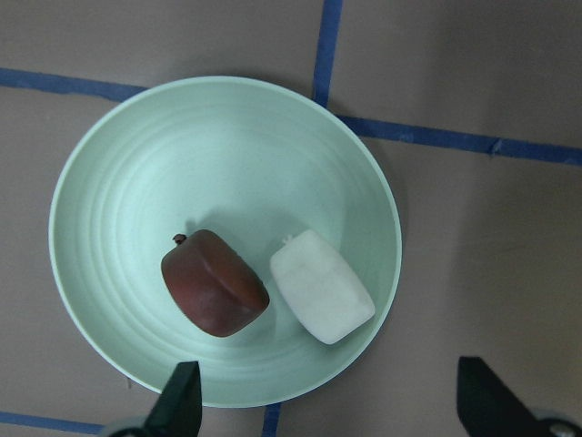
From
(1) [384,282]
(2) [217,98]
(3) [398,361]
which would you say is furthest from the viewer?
(3) [398,361]

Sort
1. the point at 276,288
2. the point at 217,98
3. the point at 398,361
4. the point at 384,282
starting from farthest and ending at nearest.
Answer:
the point at 398,361, the point at 276,288, the point at 384,282, the point at 217,98

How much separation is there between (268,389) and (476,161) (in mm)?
189

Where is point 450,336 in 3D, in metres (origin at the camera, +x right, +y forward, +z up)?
(0.104, 0.279, -0.077)

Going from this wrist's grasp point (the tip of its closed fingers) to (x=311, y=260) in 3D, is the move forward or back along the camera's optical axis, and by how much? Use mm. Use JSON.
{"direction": "forward", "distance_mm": 77}

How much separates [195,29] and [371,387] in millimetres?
252

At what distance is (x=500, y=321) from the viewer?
276 mm

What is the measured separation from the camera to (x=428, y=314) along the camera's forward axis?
0.275 meters

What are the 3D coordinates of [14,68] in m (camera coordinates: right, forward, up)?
(-0.157, 0.236, 0.085)

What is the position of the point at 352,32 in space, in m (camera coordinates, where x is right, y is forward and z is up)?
(0.032, 0.229, 0.102)

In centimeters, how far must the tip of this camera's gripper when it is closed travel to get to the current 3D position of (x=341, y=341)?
10.5

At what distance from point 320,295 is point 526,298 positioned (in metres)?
0.142

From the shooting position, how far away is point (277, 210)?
0.830 ft

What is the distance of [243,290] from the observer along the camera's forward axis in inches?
9.04

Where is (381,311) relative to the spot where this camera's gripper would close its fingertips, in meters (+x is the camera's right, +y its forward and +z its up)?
(0.039, 0.085, 0.004)

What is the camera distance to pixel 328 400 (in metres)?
0.295

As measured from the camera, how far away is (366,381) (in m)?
0.290

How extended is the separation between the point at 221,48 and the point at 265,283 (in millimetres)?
140

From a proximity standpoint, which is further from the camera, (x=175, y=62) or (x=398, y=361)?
(x=398, y=361)

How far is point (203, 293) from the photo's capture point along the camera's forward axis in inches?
8.81

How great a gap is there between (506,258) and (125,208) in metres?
0.235

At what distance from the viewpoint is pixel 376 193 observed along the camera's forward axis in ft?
0.757

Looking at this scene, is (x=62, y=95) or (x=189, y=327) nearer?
(x=62, y=95)

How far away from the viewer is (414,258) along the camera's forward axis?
26.4 cm

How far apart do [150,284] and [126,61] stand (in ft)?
0.434

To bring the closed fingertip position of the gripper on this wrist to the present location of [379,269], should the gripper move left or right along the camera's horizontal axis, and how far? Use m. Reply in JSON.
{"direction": "right", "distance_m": 0.038}
